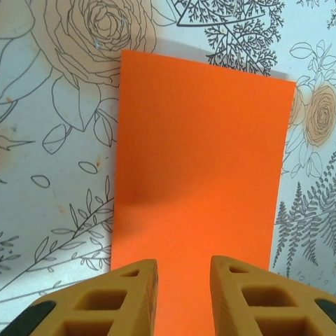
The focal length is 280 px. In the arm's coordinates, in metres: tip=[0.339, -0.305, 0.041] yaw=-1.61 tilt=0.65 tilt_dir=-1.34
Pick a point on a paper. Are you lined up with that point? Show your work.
Paper: at (199, 161)
Where the gripper would land, going straight down: (144, 237)
Gap right in the picture: about 0.028 m
Gap up in the picture: about 0.028 m
Picture right, in the arm's axes = (cos(yaw), sin(yaw)) = (cos(-1.61), sin(-1.61)) = (-0.039, -0.999)
Picture up, in the arm's axes = (-sin(yaw), cos(yaw)) = (0.999, -0.039)
Move = gap right * picture right + gap up * picture up = 0.028 * (-0.039, -0.999) + 0.028 * (0.999, -0.039) = (0.027, -0.029) m
Target = tip + move = (0.339, -0.305) + (0.027, -0.029) = (0.366, -0.334) m
Length of the move = sqrt(0.027^2 + (-0.029)^2) = 0.040 m
Lined up (within 0.02 m)? 0.040 >= 0.02, so no
